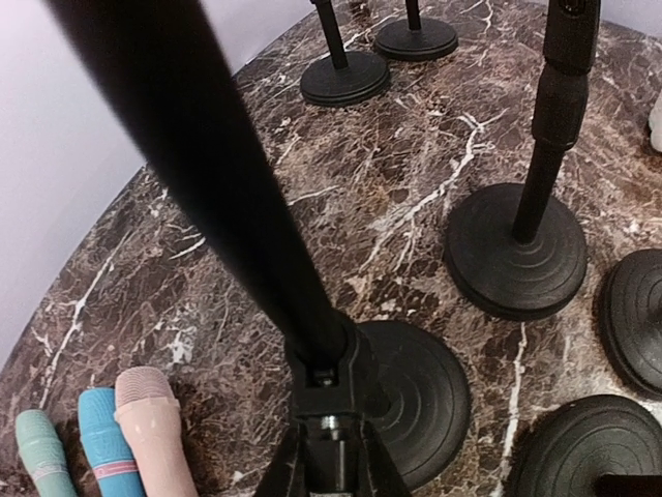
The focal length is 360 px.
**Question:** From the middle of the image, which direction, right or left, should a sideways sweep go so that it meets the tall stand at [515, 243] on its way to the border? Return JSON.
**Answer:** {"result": "right"}

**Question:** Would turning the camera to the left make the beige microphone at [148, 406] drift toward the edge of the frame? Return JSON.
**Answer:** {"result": "no"}

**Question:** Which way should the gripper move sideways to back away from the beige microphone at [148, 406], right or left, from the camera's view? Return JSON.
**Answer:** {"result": "right"}

